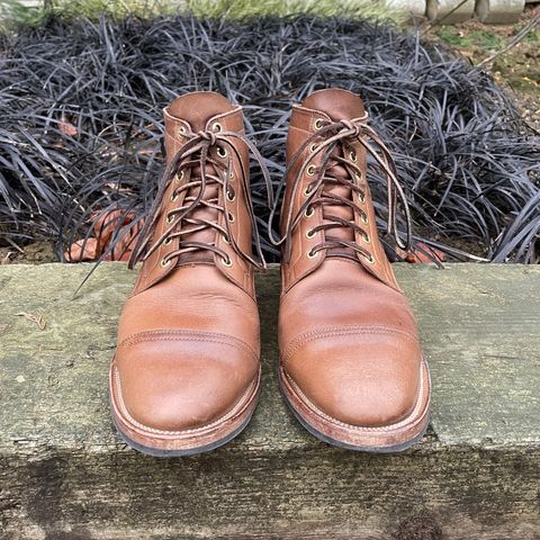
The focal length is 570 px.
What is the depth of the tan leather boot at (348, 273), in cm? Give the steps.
Edge pixels: (312, 93), (399, 451)
Real span ≈ 28.5 cm
Apparent span = sqrt((399 - 312)^2 + (451 - 93)^2) = 368 px
Distance from the camera = focal length * real span / apparent span = 570 * 28.5 / 368 = 44.1 cm
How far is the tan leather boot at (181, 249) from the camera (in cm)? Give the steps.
Edge pixels: (185, 94), (185, 455)
Real span ≈ 27.7 cm
Apparent span = 455 - 94 = 361 px
Distance from the camera = focal length * real span / apparent span = 570 * 27.7 / 361 = 43.7 cm
